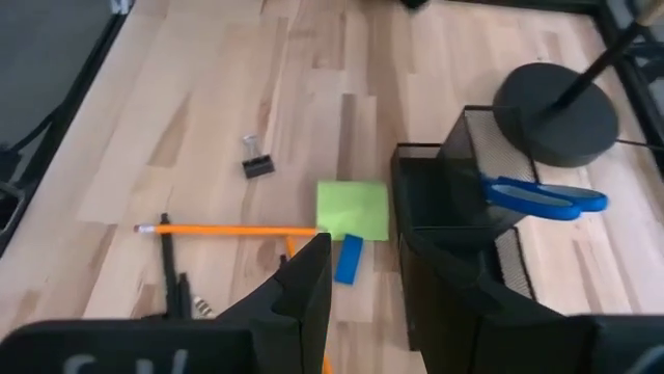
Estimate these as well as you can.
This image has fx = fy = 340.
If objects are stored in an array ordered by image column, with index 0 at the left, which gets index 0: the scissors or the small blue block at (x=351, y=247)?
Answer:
the small blue block
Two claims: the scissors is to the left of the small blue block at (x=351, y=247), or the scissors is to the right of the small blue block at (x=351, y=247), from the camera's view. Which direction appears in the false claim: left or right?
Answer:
left
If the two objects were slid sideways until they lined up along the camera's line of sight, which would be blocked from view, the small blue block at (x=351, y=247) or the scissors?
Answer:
the small blue block
